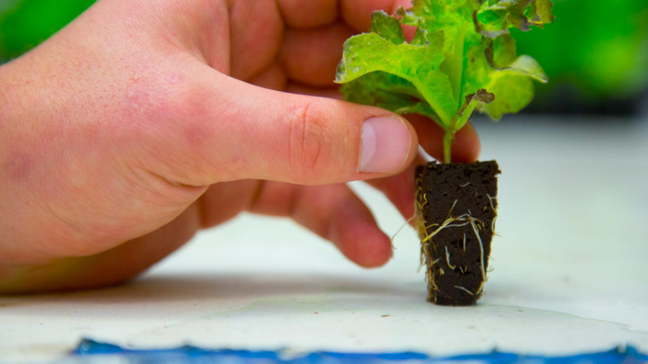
<question>Is the peat plug small enough across to fit a 0.01 m opening? Return a boolean.</question>
<answer>False</answer>
<question>Find the distance between the peat plug and the camera. Give it in m. Number only.</question>
<answer>0.248</answer>
<question>Guess the length of the peat plug. Give it in m. Number only.</question>
<answer>0.041</answer>
<question>What is the distance between the camera and the green leaf at 400,67 (m)? Number only.</question>
<answer>0.242</answer>
